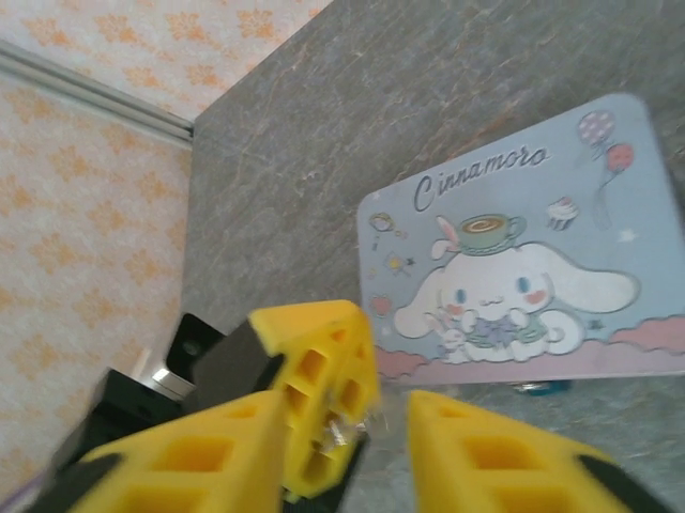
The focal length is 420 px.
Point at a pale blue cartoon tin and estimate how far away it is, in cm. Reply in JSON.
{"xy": [514, 267], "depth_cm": 21.4}
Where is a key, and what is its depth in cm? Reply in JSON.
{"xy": [340, 432], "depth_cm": 13.8}
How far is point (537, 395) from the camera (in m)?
0.239
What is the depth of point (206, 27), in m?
0.551
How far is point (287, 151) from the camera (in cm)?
50.5
